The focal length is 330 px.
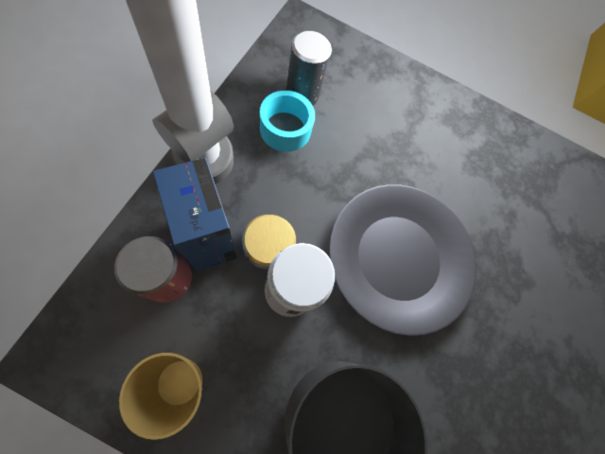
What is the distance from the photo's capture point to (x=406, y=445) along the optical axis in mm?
438

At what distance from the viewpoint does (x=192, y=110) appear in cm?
40.1

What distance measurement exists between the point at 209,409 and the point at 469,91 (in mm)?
787

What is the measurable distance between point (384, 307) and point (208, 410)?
0.302m

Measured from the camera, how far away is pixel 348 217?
1.836 feet

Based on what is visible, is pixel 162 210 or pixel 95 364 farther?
pixel 162 210

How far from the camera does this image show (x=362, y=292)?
53.0 centimetres

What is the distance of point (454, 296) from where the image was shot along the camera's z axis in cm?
54.5

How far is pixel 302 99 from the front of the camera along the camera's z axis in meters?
0.587

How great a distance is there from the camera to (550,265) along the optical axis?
23.91 inches

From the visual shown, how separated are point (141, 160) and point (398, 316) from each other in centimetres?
118.0

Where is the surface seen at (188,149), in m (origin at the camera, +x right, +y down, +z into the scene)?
(-0.156, -0.106, 0.446)

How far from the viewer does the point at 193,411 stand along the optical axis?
37.2 centimetres

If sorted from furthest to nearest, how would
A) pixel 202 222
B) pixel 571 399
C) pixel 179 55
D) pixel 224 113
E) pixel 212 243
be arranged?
pixel 571 399 > pixel 224 113 > pixel 212 243 > pixel 202 222 > pixel 179 55

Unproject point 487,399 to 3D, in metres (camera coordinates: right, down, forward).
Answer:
(0.293, 0.274, 0.516)

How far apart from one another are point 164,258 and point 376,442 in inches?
15.59

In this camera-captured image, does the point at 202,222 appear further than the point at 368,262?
No
